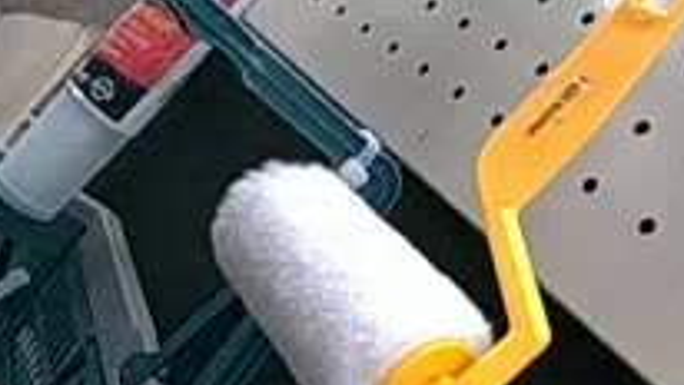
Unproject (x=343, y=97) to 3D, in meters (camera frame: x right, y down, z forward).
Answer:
(0.002, -0.049, 0.379)

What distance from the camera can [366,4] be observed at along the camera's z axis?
0.404 metres

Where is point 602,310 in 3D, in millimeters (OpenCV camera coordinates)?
(90, 41, 238)

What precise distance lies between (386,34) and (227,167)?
5.23 inches

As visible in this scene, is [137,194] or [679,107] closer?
[679,107]

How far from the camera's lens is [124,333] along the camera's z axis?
0.300m

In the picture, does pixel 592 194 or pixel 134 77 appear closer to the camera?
pixel 592 194

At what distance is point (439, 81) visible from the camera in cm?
34.0

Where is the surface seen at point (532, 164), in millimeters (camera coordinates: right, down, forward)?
(49, -7, 180)

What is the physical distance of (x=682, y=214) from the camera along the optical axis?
23.7 cm

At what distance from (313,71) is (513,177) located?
0.238 m

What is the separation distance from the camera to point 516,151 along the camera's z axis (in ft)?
0.609

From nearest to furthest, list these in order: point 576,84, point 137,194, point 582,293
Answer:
point 576,84
point 582,293
point 137,194

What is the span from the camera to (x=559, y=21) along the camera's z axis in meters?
0.312

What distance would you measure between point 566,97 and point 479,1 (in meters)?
0.179

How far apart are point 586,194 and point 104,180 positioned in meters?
0.378

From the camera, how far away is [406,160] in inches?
12.94

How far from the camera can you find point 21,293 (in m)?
0.364

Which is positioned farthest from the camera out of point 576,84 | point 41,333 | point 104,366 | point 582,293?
point 41,333

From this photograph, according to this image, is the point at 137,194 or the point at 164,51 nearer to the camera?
the point at 164,51

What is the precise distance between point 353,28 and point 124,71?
140 millimetres

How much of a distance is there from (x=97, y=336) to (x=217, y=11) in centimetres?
16.8

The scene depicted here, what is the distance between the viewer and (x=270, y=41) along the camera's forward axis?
44.6cm
